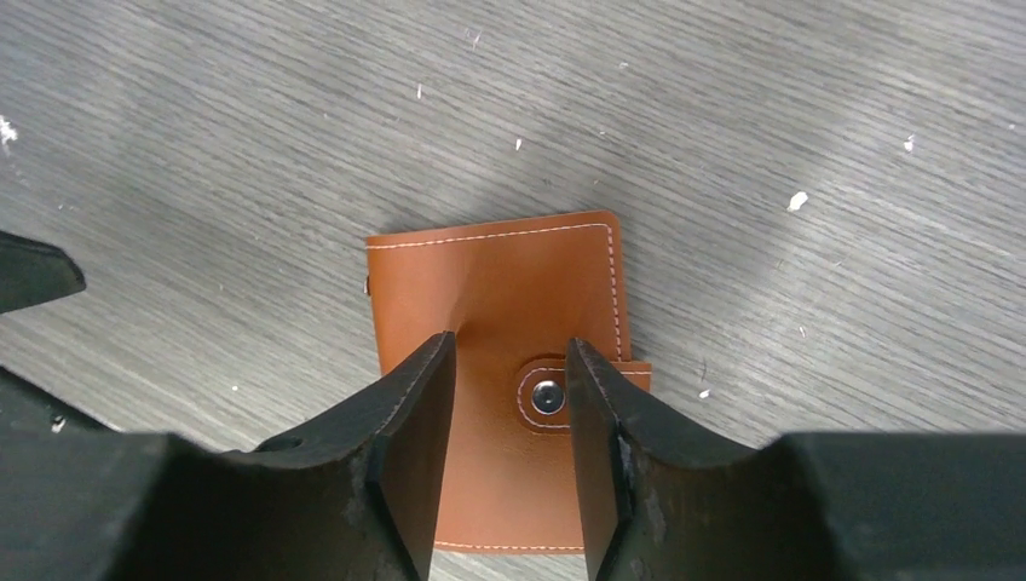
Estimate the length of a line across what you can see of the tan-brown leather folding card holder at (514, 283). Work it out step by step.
Real span: about 10.4 cm
Edges: (497, 223), (535, 552)
Span in pixels = sqrt((535 - 497)^2 + (552 - 223)^2) = 331 px
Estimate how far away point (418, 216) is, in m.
0.168
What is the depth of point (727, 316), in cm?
15.4
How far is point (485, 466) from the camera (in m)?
0.161
